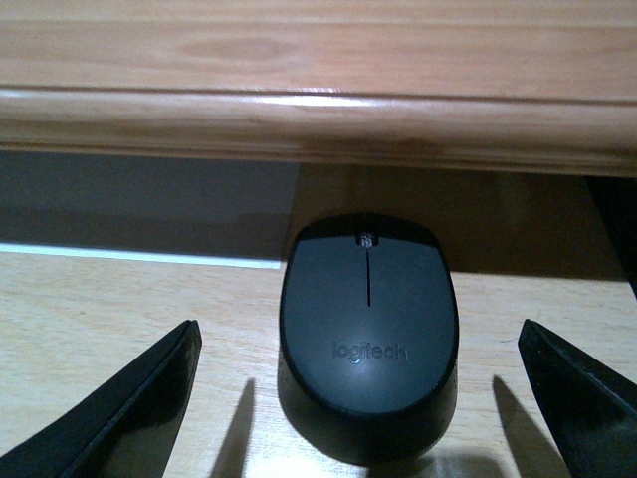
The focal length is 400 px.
camera to the pull-out tray at pixel [101, 309] distance pls
Options: 34 mm | 74 mm | 161 mm | 349 mm
=> 161 mm
Let me know the depth of point [597, 57].
Options: 166 mm | 73 mm | 110 mm | 251 mm
=> 110 mm
Find the real distance, not the image one, between point [597, 57] and the pull-out tray at pixel [101, 309].
Options: 97 mm | 25 mm | 49 mm | 192 mm
=> 192 mm
